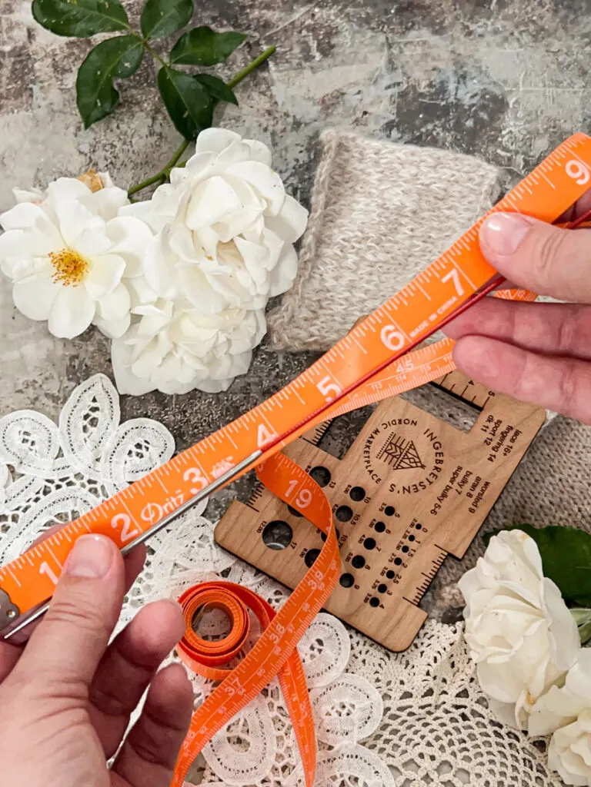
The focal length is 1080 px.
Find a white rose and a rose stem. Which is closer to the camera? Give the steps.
White rose: at (517, 626), depth ≈ 38.4 cm
Rose stem: at (186, 142), depth ≈ 44.1 cm
Compare the depths: 38.4 < 44.1
Answer: white rose
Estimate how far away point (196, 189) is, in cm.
38.4
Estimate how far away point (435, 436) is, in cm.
44.3
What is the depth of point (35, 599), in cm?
35.7
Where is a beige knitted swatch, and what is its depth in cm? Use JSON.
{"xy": [374, 230], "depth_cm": 45.7}
